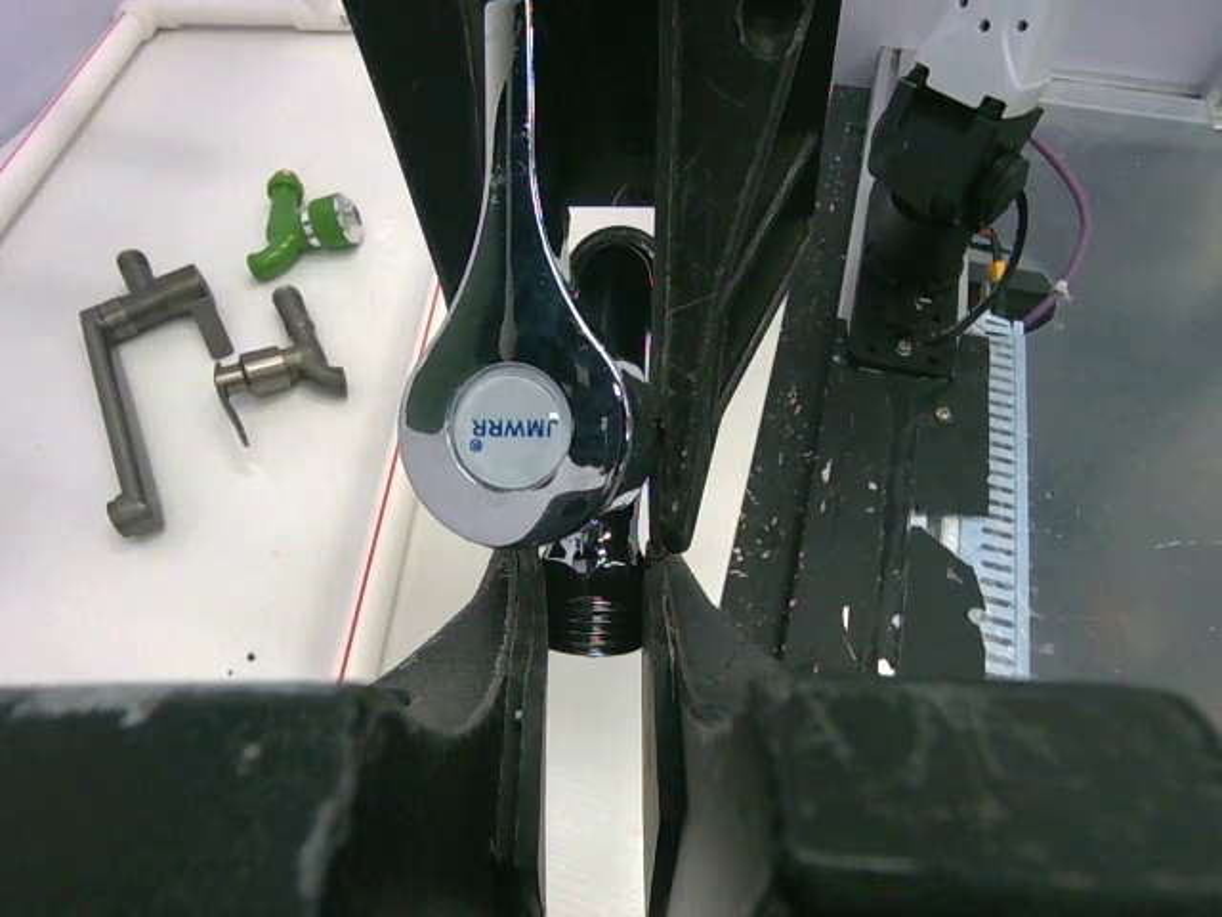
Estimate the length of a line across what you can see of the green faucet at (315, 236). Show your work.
Real size ≈ 6.5 cm
Edge pixels: (268, 223), (351, 246)
Size in pixels = √((351 - 268)² + (246 - 223)²) = 86 px
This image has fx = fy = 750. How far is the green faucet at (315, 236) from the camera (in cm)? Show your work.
Distance from the camera = focal length · real size / size in pixels = 750 · 6.5 / 86 = 56.7 cm
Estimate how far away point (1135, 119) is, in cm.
65.2
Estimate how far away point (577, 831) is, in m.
0.351
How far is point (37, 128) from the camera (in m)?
0.630
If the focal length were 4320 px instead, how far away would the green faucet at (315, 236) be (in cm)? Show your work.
Distance from the camera = focal length · real size / size in pixels = 4320 · 6.5 / 86 = 326.5 cm
